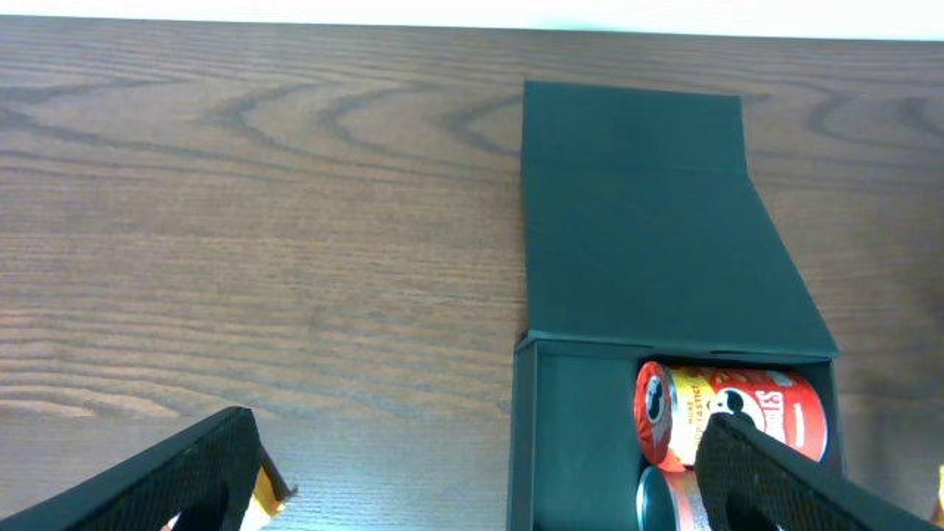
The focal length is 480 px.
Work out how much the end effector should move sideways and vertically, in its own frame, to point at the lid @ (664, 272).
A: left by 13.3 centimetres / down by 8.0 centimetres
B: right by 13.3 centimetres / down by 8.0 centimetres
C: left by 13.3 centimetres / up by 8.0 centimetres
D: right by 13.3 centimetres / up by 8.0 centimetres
B: right by 13.3 centimetres / down by 8.0 centimetres
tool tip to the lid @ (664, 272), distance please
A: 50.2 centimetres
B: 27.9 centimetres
B: 27.9 centimetres
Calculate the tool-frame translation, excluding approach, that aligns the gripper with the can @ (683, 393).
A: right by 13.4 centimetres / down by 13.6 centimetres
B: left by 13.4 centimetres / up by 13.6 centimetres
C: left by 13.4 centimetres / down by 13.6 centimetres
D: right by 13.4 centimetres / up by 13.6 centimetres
A: right by 13.4 centimetres / down by 13.6 centimetres
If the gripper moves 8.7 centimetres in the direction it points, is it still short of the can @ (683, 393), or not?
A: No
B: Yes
B: Yes
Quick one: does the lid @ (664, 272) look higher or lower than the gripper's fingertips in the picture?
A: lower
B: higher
B: higher
